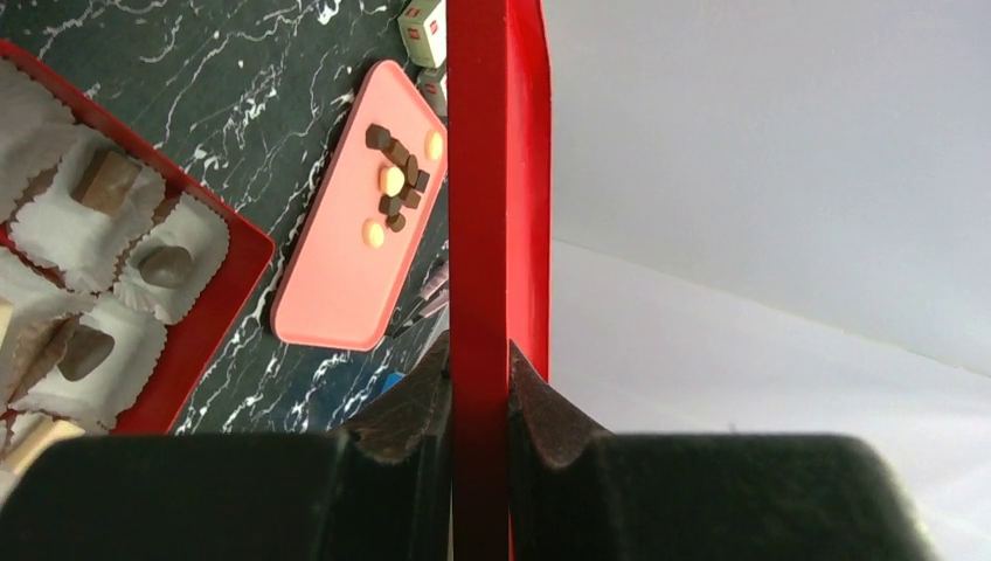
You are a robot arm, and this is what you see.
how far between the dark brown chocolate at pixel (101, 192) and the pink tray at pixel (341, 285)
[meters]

0.295 meters

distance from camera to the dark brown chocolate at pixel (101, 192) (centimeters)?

The depth is 29.5 centimeters.

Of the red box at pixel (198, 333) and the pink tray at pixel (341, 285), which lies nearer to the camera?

The red box is in front.

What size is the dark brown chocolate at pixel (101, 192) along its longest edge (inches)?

It measures roughly 1.4 inches.

